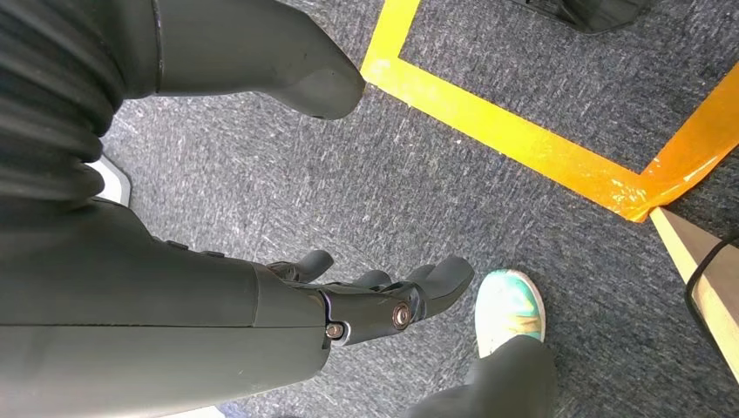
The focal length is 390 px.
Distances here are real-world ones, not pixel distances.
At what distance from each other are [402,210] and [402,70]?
0.209 metres

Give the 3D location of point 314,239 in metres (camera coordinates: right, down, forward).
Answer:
(-0.097, 0.058, 0.683)

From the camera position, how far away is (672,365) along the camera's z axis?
46.9 centimetres

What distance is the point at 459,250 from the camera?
576 millimetres

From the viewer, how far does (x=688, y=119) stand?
16.63 inches

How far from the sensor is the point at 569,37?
0.466m

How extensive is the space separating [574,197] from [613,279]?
0.373ft

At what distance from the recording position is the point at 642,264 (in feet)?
1.535

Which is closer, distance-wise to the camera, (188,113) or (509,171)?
(509,171)

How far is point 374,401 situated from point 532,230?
1.350 feet

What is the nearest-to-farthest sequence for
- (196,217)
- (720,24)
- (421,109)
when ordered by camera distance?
(720,24) → (421,109) → (196,217)

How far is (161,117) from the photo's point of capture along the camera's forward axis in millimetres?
811

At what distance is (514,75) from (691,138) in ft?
0.677

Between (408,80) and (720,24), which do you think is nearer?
(720,24)

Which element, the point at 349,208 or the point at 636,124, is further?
the point at 349,208

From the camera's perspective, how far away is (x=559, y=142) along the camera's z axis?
1.606 feet

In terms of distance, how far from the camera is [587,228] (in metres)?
0.491

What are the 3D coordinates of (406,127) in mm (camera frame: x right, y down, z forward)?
(55, -118, 582)

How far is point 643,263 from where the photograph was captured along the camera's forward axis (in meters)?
0.467

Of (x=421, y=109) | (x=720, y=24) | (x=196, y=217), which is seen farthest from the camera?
(x=196, y=217)

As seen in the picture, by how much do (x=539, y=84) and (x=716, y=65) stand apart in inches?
6.77

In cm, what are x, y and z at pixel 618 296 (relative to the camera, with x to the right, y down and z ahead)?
(31.2, 11.3, 48.6)

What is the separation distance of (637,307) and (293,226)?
52.5 centimetres
